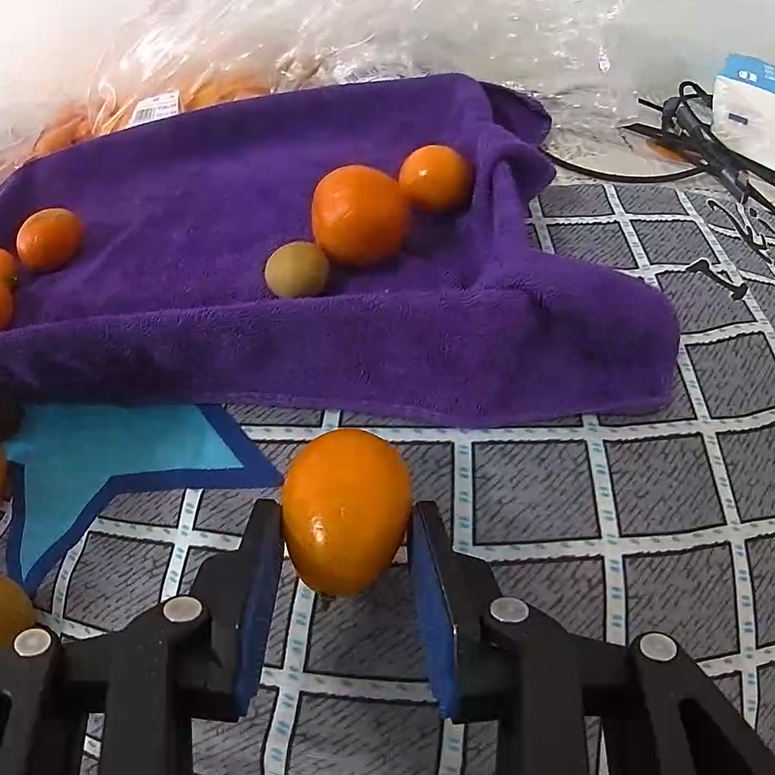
Taking the oval orange fruit located at <346, 494> as reference, the purple towel located at <477, 328> appears on the right side in the photo.
Along the image's vertical axis, the oval orange fruit located at <346, 494> is displaced from the purple towel located at <477, 328> in this direction: down.
